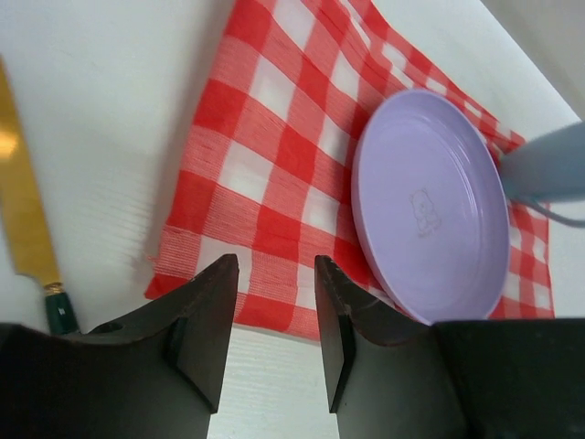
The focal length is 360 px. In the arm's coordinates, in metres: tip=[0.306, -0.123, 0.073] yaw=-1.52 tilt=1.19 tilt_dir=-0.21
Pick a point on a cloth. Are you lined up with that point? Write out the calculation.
Cloth: pixel (303, 70)
Where the gripper would land if lowered vertically: (217, 276)
Gap right in the image ≈ 0.043 m
Gap up in the image ≈ 0.134 m
Image right, in the arm's axes = (cos(yaw), sin(yaw)) = (cos(-1.52), sin(-1.52)) = (0.051, -0.999)
Image up, in the arm's axes = (-sin(yaw), cos(yaw)) = (0.999, 0.051)
Move = gap right × image right + gap up × image up = 0.043 × (0.051, -0.999) + 0.134 × (0.999, 0.051) = (0.136, -0.036) m
Target = tip + move = (0.306, -0.123) + (0.136, -0.036) = (0.442, -0.159) m
Distance to move = √(0.136² + (-0.036)²) = 0.141 m
Lined up (within 0.02 m)? 0.141 ≥ 0.02, so no
